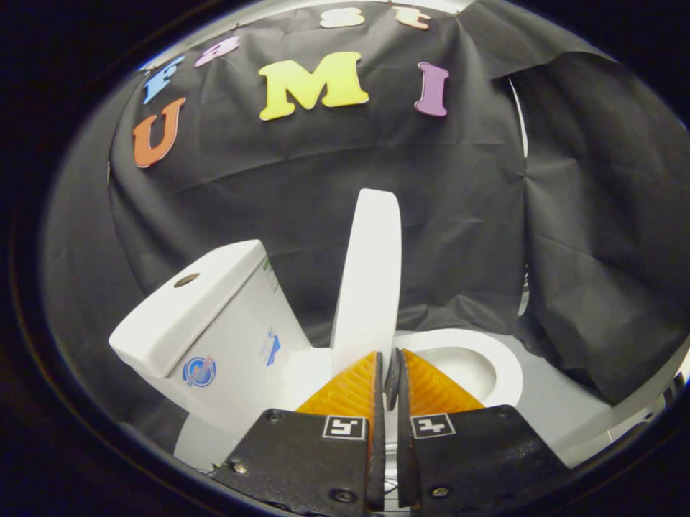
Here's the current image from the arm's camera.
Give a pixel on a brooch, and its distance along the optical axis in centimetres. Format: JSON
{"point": null, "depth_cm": null}
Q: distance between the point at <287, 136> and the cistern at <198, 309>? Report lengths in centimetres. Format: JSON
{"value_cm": 74.2}
